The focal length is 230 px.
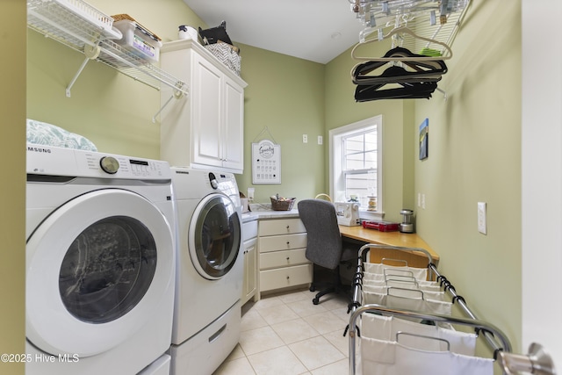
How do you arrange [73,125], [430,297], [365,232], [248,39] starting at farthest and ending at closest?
[248,39], [365,232], [73,125], [430,297]

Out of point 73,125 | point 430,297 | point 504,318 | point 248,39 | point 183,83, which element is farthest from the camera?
point 248,39

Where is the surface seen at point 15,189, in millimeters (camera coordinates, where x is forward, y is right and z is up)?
(430, -495, -3)

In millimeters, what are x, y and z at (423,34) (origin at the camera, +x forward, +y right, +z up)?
(1541, 954, 1021)

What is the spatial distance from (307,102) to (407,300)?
9.70ft

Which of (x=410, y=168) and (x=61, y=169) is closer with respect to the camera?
(x=61, y=169)

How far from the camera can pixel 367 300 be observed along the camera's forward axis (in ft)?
2.85

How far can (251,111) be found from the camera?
2.97 metres

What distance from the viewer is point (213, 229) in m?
1.44

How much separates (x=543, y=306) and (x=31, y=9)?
1.93 metres

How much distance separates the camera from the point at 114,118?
1.64m

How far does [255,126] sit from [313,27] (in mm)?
1294

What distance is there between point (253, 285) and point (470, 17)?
2.38 metres

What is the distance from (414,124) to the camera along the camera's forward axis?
2.22 meters

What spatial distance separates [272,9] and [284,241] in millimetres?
2371

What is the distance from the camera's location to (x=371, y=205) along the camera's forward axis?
268 centimetres

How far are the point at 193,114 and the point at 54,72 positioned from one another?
83 cm

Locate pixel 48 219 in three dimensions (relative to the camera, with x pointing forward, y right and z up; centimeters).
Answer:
(67, -68, -9)

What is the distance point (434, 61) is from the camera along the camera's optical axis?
102 cm

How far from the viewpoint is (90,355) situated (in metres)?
0.76

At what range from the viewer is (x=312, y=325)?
1951 millimetres

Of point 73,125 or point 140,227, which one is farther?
point 73,125

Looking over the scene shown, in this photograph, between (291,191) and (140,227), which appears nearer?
(140,227)
